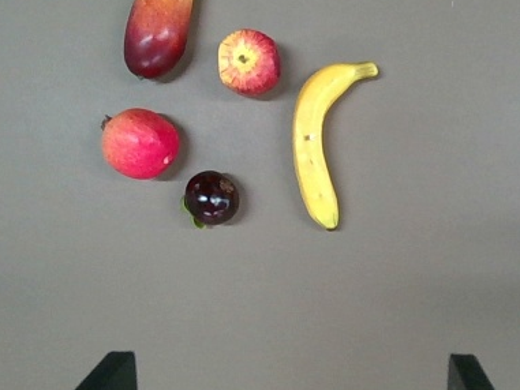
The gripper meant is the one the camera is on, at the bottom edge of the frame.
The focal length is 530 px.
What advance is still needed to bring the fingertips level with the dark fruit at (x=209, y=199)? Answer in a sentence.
The forward offset of the dark fruit at (x=209, y=199) from the gripper's fingertips along the gripper's pointing direction is 0.410m.

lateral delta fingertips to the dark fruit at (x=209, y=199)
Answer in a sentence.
The lateral offset of the dark fruit at (x=209, y=199) from the gripper fingertips is 0.115m left.

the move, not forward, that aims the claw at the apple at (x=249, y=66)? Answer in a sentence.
The in-plane displacement between the gripper axis and the apple at (x=249, y=66) amounts to 0.070m left and 0.148m up.

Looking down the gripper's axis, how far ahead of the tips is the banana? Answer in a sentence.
The forward offset of the banana from the gripper's fingertips along the gripper's pointing direction is 0.428m.

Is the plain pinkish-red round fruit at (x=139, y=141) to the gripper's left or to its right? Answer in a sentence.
The plain pinkish-red round fruit at (x=139, y=141) lies to the gripper's left.

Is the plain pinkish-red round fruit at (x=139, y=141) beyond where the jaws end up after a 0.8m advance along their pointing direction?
no

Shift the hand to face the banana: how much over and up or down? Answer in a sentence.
The planar move that aligns the end effector with the banana is 0.016m right and 0.135m up.

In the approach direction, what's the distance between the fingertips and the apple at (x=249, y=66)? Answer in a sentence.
Ignoring sideways offset, the apple at (x=249, y=66) is ahead of the fingertips along the gripper's axis by 0.403m.

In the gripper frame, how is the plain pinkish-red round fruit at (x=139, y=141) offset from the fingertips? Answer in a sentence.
The fingertips will meet the plain pinkish-red round fruit at (x=139, y=141) after a gripper-frame move of 0.186m left, 0.070m up and 0.401m forward.

